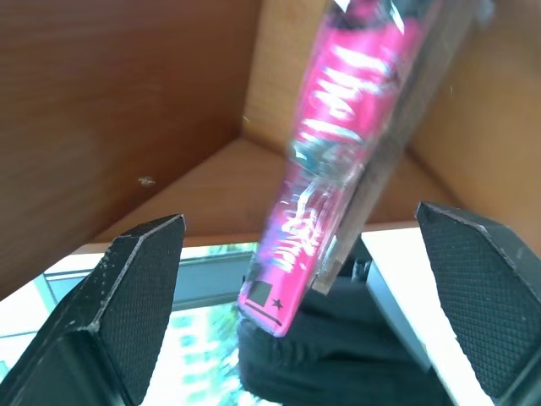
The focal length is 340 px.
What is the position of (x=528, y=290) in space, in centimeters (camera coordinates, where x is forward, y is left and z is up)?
(6.0, -4.7, -1.6)

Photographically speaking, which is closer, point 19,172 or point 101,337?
point 101,337

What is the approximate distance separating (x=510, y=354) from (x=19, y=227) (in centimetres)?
17.7

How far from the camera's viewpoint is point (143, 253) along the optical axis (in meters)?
0.07

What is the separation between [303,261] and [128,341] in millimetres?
90

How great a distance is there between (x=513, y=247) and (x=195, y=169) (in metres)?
0.23

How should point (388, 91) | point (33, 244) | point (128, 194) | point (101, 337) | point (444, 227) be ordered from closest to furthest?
point (101, 337) → point (444, 227) → point (388, 91) → point (33, 244) → point (128, 194)

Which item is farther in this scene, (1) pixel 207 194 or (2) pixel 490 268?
(1) pixel 207 194

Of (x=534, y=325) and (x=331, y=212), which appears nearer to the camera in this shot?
(x=534, y=325)

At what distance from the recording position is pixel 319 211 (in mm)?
139

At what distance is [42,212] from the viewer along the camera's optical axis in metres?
0.15

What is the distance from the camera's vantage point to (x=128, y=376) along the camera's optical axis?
0.07m

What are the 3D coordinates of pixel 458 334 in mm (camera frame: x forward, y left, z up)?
(83, -47, -33)

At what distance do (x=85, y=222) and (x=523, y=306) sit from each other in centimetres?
18.7

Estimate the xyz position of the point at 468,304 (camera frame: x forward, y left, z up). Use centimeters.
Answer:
(7.8, -4.7, -2.4)

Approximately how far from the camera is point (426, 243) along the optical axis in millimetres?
101

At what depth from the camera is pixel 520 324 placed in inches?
2.46

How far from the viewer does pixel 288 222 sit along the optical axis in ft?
0.47

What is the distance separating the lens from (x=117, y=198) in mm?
192

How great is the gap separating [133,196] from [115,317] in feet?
0.51

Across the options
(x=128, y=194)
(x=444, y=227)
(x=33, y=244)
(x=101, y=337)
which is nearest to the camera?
(x=101, y=337)

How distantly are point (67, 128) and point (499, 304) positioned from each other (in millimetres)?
164

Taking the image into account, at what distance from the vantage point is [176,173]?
0.790 feet
